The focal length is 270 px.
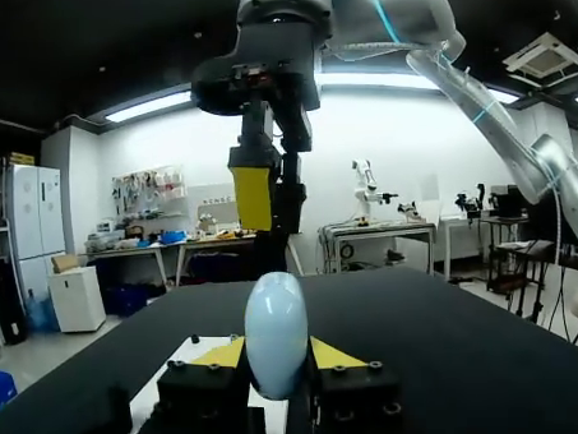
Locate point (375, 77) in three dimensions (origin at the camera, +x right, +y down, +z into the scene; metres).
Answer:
(1.016, -1.654, 2.745)

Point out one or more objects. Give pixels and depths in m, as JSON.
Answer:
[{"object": "case", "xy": [276, 331], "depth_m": 0.085}]

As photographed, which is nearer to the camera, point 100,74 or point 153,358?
point 153,358

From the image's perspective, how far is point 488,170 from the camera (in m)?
3.008

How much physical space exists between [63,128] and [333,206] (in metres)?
3.881

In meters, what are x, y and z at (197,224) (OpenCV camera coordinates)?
(-1.109, 0.075, 3.129)

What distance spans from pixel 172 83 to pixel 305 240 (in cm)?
249.3

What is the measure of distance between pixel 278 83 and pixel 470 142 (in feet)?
12.909

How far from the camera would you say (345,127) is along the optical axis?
3.130 metres

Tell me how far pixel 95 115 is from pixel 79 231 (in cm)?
161.6

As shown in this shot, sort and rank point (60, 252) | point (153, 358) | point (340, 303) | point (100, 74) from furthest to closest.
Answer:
point (100, 74)
point (60, 252)
point (340, 303)
point (153, 358)

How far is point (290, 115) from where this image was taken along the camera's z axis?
209mm

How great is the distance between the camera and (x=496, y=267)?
2359 millimetres

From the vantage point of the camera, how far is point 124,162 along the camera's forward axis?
322.6 cm

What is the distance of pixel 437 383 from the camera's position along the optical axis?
8.04 inches

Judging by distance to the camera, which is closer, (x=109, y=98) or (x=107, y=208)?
(x=109, y=98)

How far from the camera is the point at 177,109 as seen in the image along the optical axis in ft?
10.574

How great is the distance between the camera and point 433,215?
2495mm
